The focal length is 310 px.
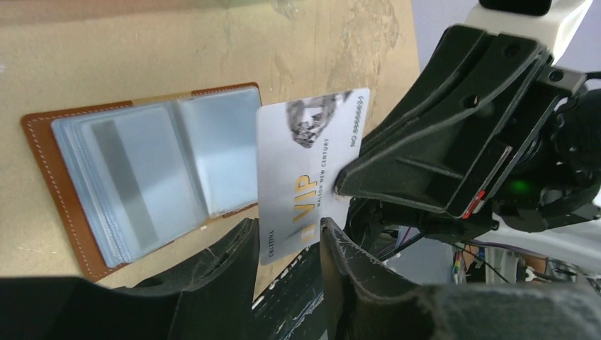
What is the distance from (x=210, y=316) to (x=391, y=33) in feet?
1.734

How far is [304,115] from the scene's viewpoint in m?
0.117

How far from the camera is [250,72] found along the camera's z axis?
27.7 cm

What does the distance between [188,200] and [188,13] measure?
5.55 inches

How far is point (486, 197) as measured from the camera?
7.11 inches

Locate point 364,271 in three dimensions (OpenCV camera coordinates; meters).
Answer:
(0.016, 0.026, 0.081)

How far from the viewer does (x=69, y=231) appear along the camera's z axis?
6.92 inches

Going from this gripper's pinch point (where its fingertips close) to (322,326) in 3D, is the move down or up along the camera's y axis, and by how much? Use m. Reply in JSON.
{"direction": "down", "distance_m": 0.159}

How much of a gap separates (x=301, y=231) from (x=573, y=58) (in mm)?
550

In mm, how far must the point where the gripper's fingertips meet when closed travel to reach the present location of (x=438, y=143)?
94

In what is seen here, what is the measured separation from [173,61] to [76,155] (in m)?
0.094

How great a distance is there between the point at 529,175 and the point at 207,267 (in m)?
0.261

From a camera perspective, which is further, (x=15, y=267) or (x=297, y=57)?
(x=297, y=57)

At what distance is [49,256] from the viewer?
172mm

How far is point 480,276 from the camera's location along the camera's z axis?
1135mm

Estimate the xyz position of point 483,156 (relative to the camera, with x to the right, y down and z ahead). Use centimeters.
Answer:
(10.1, -1.0, 17.1)

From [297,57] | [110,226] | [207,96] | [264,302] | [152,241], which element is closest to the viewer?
[110,226]

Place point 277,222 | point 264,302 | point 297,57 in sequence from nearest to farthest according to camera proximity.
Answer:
1. point 277,222
2. point 264,302
3. point 297,57

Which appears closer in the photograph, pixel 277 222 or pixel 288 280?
pixel 277 222

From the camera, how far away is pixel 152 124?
0.661 ft

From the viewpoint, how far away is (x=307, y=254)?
35.0 cm

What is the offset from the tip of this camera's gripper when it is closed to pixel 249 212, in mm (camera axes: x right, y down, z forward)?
(-44, 12, 135)

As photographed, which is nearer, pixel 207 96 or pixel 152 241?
pixel 152 241

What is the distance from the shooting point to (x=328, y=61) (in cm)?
36.7

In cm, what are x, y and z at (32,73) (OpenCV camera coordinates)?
(-14.7, -5.4, 16.3)

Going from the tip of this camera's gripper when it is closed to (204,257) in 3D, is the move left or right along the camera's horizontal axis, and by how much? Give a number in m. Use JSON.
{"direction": "left", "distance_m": 0.022}
